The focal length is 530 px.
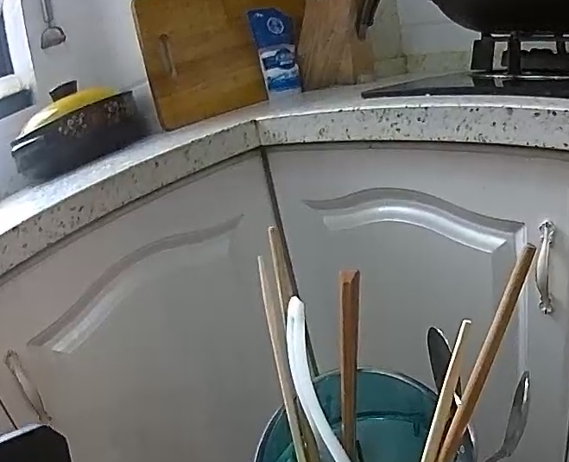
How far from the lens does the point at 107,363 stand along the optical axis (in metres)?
0.638

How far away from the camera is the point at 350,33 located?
1015 mm

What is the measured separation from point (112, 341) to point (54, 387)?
94 millimetres

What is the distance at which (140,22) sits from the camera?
919 millimetres

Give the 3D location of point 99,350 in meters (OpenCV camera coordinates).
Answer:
(-0.234, 0.131, 0.629)

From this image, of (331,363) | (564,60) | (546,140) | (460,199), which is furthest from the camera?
(331,363)

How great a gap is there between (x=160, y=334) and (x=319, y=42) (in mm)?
668

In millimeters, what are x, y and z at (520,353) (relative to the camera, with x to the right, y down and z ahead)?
(281, 139, 580)

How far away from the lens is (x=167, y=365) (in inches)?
27.62

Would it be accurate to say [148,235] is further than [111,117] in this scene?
No

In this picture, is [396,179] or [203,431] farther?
[203,431]

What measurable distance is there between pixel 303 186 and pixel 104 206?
279 millimetres

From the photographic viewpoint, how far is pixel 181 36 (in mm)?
971

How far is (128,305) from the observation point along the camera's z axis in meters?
0.657

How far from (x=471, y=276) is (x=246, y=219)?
335mm

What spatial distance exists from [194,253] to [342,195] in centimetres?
21.0

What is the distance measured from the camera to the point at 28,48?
1025mm

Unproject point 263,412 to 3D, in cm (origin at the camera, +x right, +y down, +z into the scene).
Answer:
(-3.8, 29.2, 83.5)

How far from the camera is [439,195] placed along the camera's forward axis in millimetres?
594

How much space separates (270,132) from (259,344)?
1.073 ft

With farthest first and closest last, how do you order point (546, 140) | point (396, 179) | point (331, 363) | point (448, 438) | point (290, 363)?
point (331, 363) > point (396, 179) > point (546, 140) > point (290, 363) > point (448, 438)

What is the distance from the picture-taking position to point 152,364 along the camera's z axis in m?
0.685

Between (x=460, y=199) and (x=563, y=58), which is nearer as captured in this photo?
(x=460, y=199)
